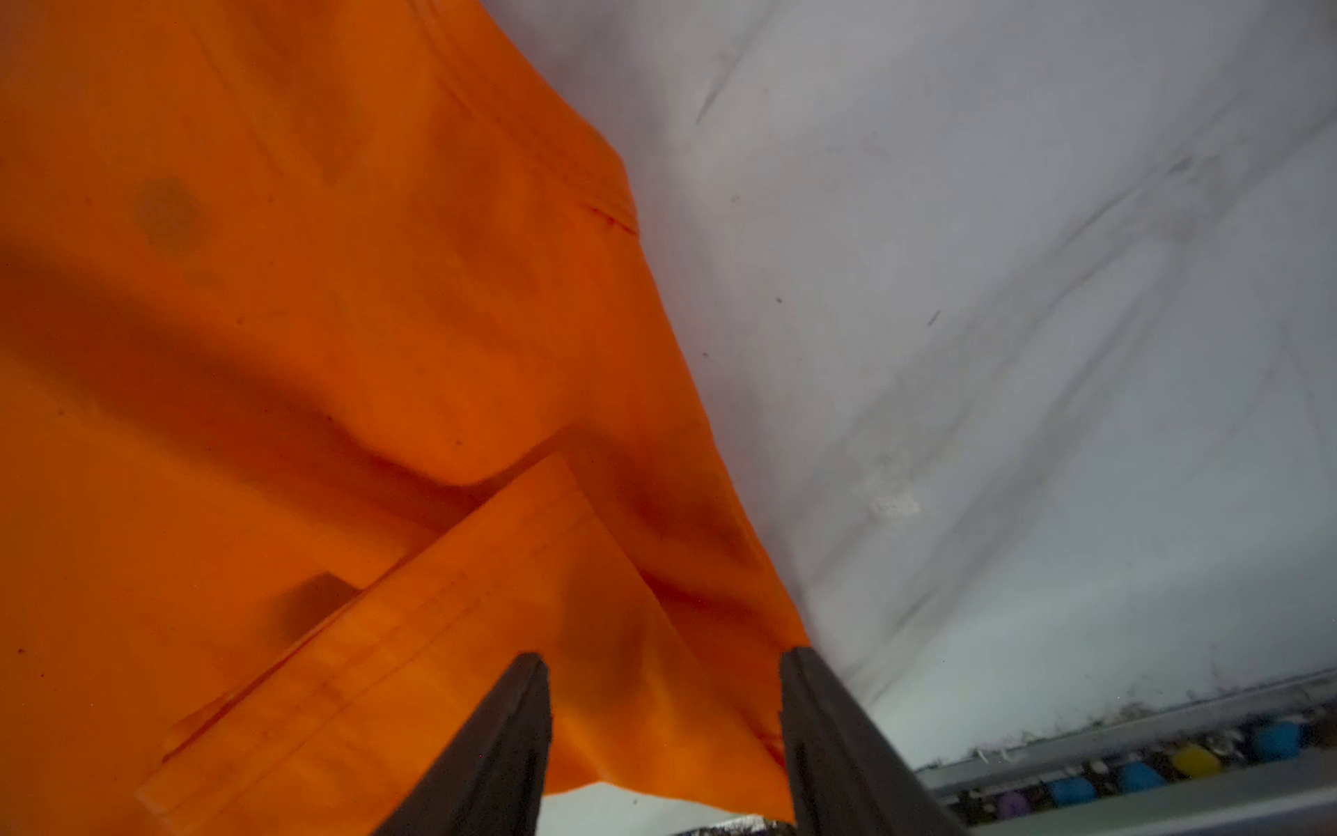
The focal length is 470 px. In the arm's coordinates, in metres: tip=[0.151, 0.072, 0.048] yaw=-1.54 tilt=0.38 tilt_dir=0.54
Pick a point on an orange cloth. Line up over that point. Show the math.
Orange cloth: at (359, 460)
Spot straight below the gripper: (687, 595)
Offset right in the image ≈ -0.089 m
Offset up in the image ≈ 0.033 m
Image right, in the arm's axes = (cos(yaw), sin(yaw)) = (cos(-1.54), sin(-1.54)) = (0.031, -1.000)
Image up, in the arm's axes = (-sin(yaw), cos(yaw)) = (1.000, 0.031)
Move = offset right · image right + offset up · image up = -0.089 · (0.031, -1.000) + 0.033 · (1.000, 0.031) = (0.030, 0.090) m
Goal = tip + move = (0.151, 0.072) + (0.030, 0.090) = (0.181, 0.162) m
Distance to move = √(0.030² + 0.090²) = 0.095 m
Already lined up (within 0.02 m)? 0.095 ≥ 0.02, so no
